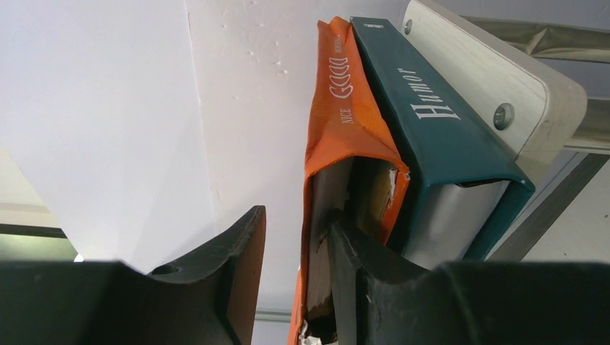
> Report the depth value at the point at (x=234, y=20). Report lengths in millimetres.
369 millimetres
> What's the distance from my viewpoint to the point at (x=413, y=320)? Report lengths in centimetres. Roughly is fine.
5 centimetres
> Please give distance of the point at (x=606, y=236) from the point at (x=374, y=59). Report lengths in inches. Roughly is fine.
15 inches
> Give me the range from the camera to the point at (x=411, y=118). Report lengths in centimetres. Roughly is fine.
13 centimetres
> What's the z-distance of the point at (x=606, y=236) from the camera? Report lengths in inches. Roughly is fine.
14 inches
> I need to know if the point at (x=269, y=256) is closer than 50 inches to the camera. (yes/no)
yes
